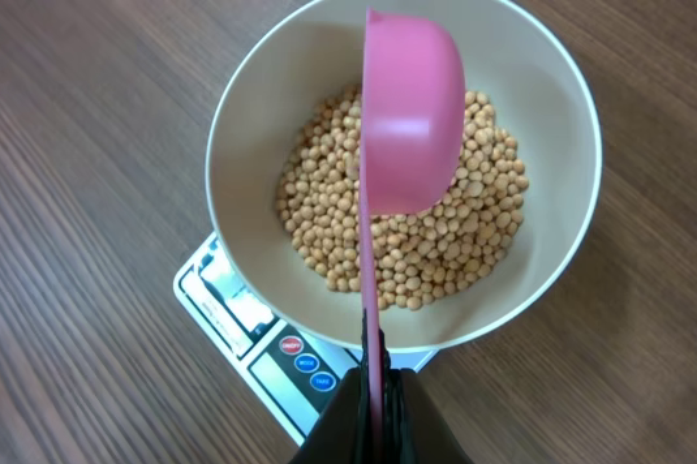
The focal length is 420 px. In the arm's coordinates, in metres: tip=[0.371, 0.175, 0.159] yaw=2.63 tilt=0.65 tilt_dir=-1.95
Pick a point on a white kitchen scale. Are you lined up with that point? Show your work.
White kitchen scale: pixel (292, 366)
Spot straight below the gripper: (400, 363)
Error right in the picture ≈ -0.070 m
Error up in the picture ≈ -0.011 m
Picture right, in the arm's axes = (cos(yaw), sin(yaw)) = (cos(2.63), sin(2.63)) = (-0.872, 0.490)
Picture up, in the arm's axes = (-sin(yaw), cos(yaw)) = (-0.490, -0.872)
Move = error right × picture right + error up × picture up = -0.070 × (-0.872, 0.490) + (-0.011) × (-0.490, -0.872) = (0.066, -0.025) m
Goal = tip + move = (0.371, 0.175) + (0.066, -0.025) = (0.437, 0.150) m
Distance to move = √(0.066² + (-0.025)²) = 0.071 m
Lined up (within 0.02 m)? 0.071 ≥ 0.02, so no
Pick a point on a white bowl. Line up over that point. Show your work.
White bowl: pixel (301, 64)
Spot straight below the gripper: (400, 363)
Error right in the picture ≈ -0.053 m
Error up in the picture ≈ 0.145 m
Picture right, in the arm's axes = (cos(yaw), sin(yaw)) = (cos(2.63), sin(2.63)) = (-0.872, 0.490)
Picture up, in the arm's axes = (-sin(yaw), cos(yaw)) = (-0.490, -0.872)
Move = error right × picture right + error up × picture up = -0.053 × (-0.872, 0.490) + 0.145 × (-0.490, -0.872) = (-0.025, -0.152) m
Goal = tip + move = (0.371, 0.175) + (-0.025, -0.152) = (0.346, 0.023) m
Distance to move = √((-0.025)² + (-0.152)²) = 0.154 m
Already lined up (within 0.02 m)? 0.154 ≥ 0.02, so no
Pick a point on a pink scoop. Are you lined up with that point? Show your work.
Pink scoop: pixel (414, 76)
Spot straight below the gripper: (400, 363)
Error right in the picture ≈ 0.008 m
Error up in the picture ≈ 0.076 m
Picture right, in the arm's axes = (cos(yaw), sin(yaw)) = (cos(2.63), sin(2.63)) = (-0.872, 0.490)
Picture up, in the arm's axes = (-sin(yaw), cos(yaw)) = (-0.490, -0.872)
Move = error right × picture right + error up × picture up = 0.008 × (-0.872, 0.490) + 0.076 × (-0.490, -0.872) = (-0.044, -0.062) m
Goal = tip + move = (0.371, 0.175) + (-0.044, -0.062) = (0.327, 0.113) m
Distance to move = √((-0.044)² + (-0.062)²) = 0.076 m
Lined up (within 0.02 m)? 0.076 ≥ 0.02, so no
